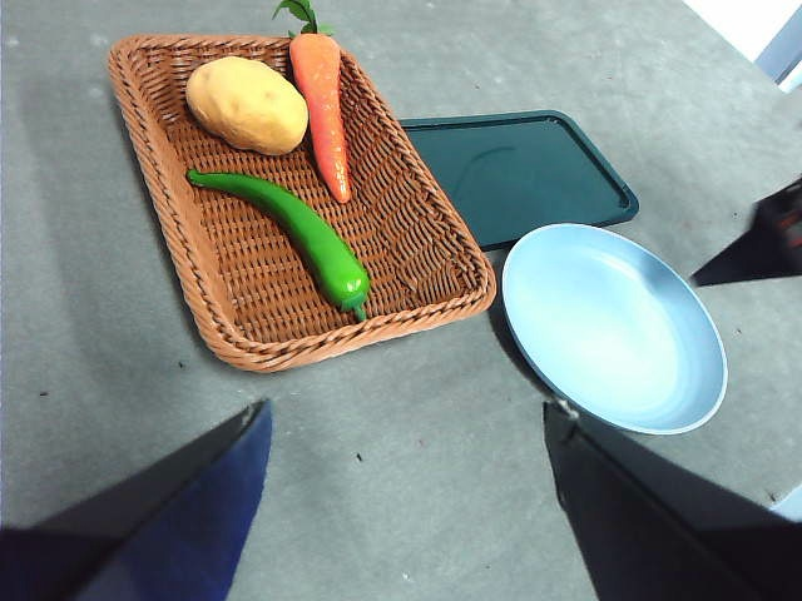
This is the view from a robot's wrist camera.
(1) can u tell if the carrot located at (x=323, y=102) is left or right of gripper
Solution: Left
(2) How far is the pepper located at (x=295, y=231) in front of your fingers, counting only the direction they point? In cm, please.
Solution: 27.4 cm
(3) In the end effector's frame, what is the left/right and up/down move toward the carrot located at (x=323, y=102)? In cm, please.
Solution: Left: 6.8 cm, then up: 6.2 cm
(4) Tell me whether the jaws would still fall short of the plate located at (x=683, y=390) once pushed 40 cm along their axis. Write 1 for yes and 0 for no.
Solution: 0
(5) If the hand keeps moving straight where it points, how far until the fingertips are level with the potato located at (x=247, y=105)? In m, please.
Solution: 0.322 m
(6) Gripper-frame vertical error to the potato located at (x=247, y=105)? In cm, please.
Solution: Up: 6.0 cm
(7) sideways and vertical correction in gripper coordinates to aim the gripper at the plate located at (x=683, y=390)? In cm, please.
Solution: Right: 21.9 cm, then down: 15.5 cm
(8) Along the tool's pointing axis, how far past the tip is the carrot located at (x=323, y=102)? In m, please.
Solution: 0.360 m
